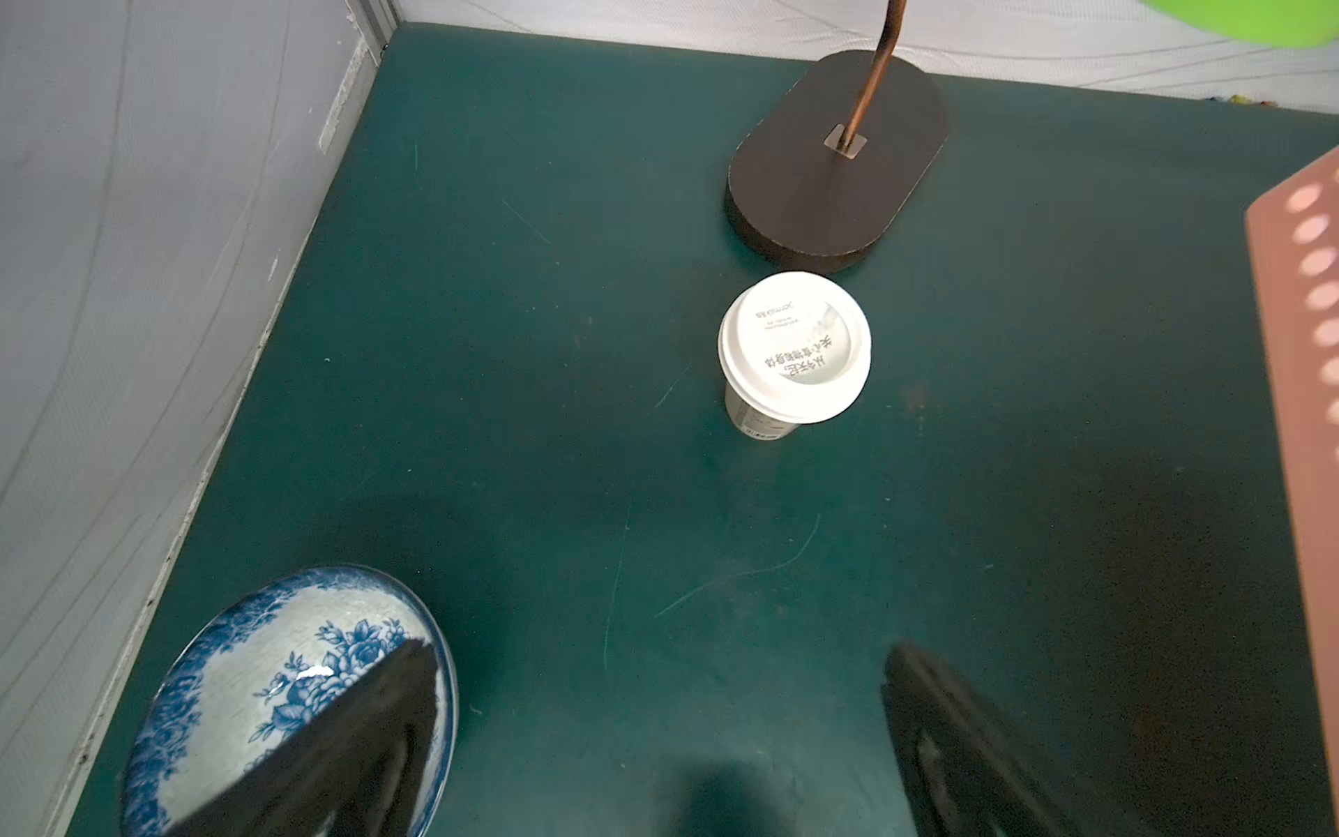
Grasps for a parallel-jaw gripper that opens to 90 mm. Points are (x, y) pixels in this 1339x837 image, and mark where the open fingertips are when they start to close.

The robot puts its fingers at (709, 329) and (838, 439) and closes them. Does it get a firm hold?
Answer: Yes

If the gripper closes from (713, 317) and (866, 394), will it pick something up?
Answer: Yes

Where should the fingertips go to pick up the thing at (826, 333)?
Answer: [[706, 328], [860, 416]]

